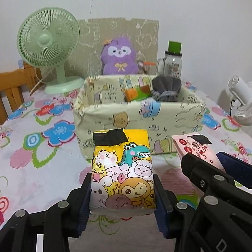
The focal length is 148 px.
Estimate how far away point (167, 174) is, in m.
0.22
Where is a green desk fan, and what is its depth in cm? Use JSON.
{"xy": [49, 46], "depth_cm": 35.0}
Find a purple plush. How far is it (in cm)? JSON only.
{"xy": [119, 55], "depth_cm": 50.6}
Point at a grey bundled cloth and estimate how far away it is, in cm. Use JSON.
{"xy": [166, 88], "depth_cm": 25.0}
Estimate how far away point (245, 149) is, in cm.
25.8
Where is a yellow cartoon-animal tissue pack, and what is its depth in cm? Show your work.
Pixel: (122, 170)
Edges: (91, 174), (152, 170)
Apparent span = √((152 - 91)² + (174 - 170)²) = 61 px
Real span ≈ 4.7 cm
Distance from the camera = focal length × real span / apparent span = 148 × 4.7 / 61 = 11.4 cm
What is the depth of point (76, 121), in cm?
19.4
